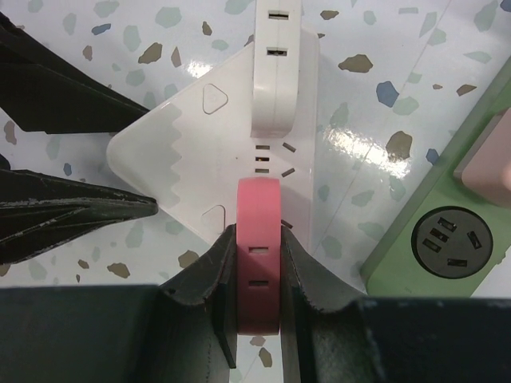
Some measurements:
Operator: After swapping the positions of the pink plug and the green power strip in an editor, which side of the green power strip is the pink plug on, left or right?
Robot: right
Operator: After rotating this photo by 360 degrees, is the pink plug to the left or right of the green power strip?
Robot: left
